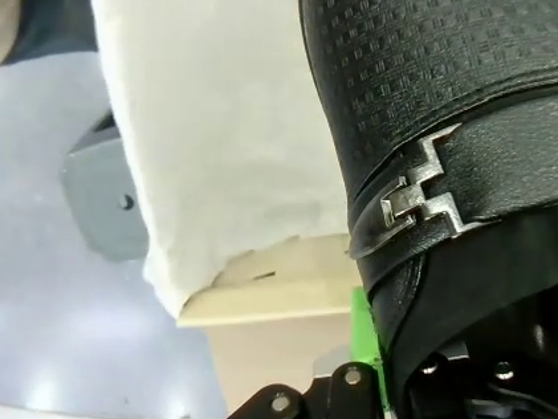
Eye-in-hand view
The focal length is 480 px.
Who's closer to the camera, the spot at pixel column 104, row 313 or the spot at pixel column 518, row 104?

the spot at pixel column 518, row 104

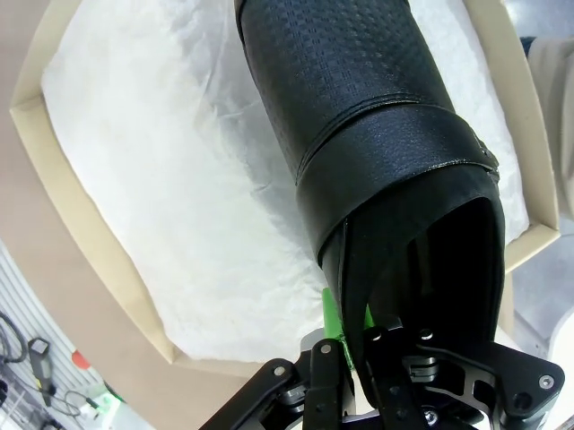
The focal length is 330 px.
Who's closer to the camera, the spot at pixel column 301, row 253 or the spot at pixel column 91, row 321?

the spot at pixel column 301, row 253

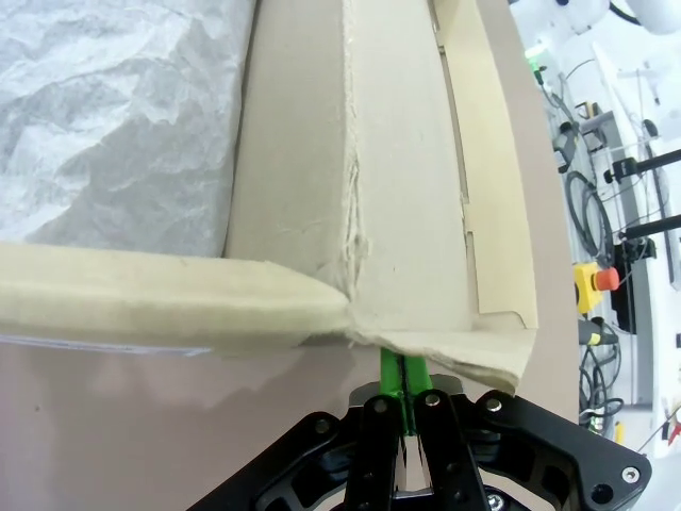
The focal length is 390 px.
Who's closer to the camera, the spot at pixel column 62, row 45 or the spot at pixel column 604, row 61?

the spot at pixel column 62, row 45

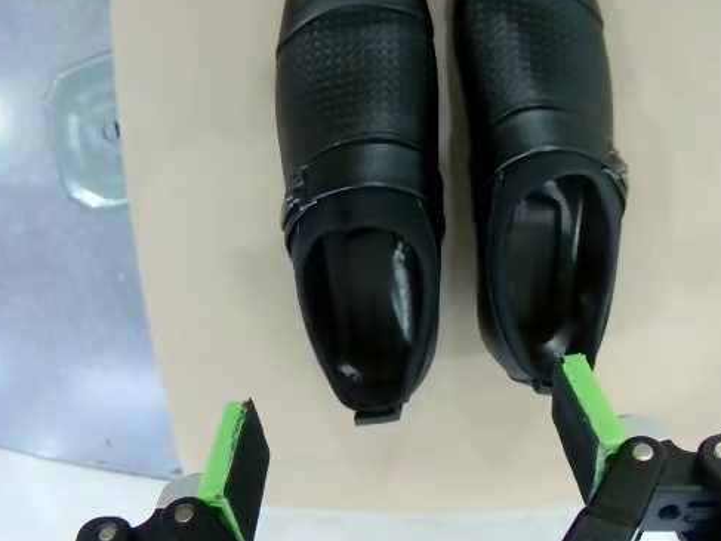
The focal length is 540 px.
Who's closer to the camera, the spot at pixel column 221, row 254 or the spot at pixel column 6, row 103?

the spot at pixel column 221, row 254

